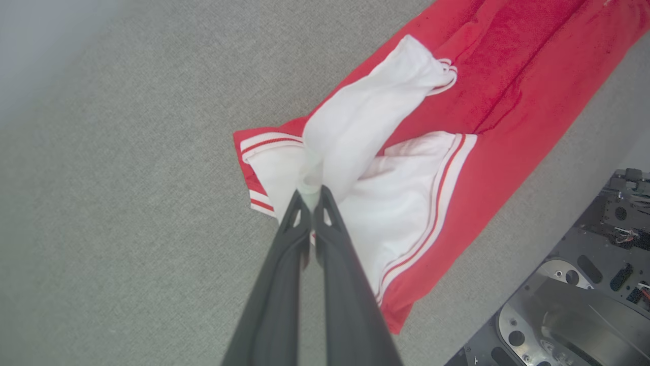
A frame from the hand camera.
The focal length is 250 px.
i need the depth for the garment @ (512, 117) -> about 22.3 centimeters
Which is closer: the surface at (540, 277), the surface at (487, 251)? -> the surface at (487, 251)
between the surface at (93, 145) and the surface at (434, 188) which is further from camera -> the surface at (93, 145)
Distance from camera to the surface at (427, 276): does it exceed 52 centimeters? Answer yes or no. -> no
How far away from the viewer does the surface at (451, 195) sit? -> about 21.2 centimeters
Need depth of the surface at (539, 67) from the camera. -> about 22.8 centimeters
